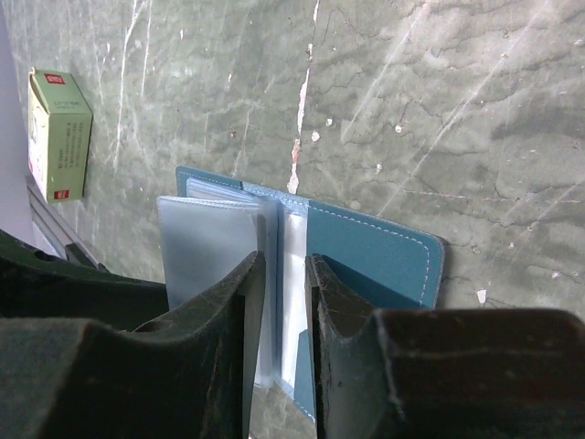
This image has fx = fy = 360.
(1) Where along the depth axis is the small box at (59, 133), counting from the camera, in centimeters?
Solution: Approximately 29.6 centimeters.
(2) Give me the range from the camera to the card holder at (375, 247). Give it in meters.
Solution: It's 0.130 meters away.
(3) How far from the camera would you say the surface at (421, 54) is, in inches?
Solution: Approximately 4.2 inches.
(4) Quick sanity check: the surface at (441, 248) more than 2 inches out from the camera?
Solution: yes
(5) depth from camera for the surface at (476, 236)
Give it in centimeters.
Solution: Somewhere near 10.7 centimeters.
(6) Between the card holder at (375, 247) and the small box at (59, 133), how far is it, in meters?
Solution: roughly 0.292 meters
